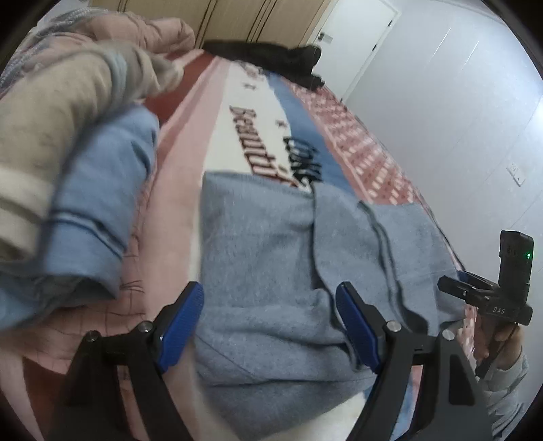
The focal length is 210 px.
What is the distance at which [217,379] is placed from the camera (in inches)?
3.52

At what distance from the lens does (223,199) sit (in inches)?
6.37

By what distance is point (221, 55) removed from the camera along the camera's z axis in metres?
0.71

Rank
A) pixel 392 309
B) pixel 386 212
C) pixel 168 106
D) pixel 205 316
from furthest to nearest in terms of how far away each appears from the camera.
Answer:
pixel 168 106 → pixel 386 212 → pixel 392 309 → pixel 205 316

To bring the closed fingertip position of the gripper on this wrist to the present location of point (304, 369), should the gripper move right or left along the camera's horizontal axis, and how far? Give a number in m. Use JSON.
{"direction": "right", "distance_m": 0.021}

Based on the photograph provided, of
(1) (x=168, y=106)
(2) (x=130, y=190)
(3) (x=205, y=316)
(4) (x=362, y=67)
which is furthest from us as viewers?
(4) (x=362, y=67)

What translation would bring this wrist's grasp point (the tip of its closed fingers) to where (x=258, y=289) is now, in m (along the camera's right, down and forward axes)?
(-0.007, 0.006, 0.006)

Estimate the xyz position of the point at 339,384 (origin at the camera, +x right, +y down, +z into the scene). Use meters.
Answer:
(0.046, 0.101, 0.103)

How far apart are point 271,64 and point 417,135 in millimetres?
1559

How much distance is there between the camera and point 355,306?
0.09m

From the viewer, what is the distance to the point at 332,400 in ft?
0.31

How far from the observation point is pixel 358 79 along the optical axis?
6.734ft

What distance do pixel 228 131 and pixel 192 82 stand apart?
0.26 metres

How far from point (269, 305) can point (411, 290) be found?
0.490 ft

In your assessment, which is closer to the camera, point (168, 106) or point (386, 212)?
point (386, 212)

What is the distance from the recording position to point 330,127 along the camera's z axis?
0.47m

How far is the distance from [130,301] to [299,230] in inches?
5.38

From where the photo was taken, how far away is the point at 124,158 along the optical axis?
3.11 inches

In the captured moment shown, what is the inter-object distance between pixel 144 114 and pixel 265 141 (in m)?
0.21

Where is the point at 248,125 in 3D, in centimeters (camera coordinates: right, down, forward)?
(-3.5, -17.6, 32.2)

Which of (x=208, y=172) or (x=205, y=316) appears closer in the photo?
(x=205, y=316)

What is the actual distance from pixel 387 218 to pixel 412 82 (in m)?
2.27

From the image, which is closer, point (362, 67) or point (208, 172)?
point (208, 172)

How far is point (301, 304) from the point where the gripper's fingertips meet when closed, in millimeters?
31

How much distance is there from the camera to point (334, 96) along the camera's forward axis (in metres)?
0.81

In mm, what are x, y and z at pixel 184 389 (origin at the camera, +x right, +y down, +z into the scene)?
(-54, 101, 94)

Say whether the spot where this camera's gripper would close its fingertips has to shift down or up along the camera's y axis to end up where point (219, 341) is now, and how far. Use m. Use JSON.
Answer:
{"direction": "down", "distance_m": 0.026}
